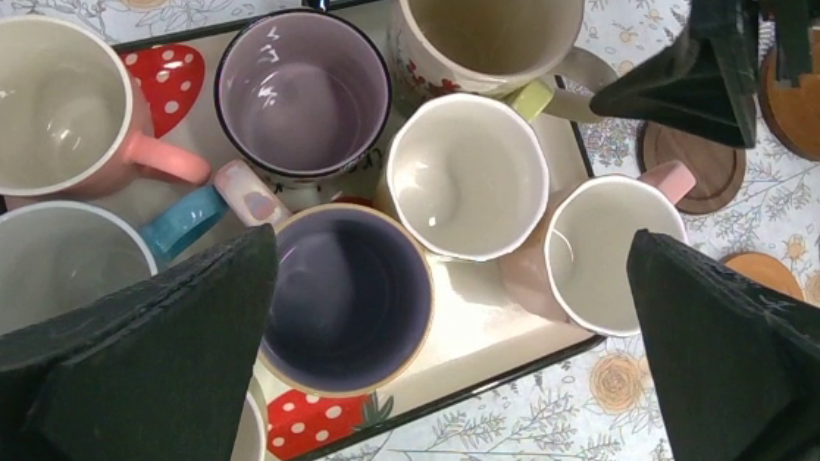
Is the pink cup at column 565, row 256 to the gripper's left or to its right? Right
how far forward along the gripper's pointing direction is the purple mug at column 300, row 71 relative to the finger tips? Roughly 22.5 centimeters
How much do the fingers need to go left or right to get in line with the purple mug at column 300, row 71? 10.1 centimeters left
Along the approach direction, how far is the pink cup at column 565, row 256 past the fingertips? Roughly 11.5 centimeters
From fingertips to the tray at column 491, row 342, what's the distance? Roughly 28.3 centimeters
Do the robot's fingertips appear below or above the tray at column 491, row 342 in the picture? Above
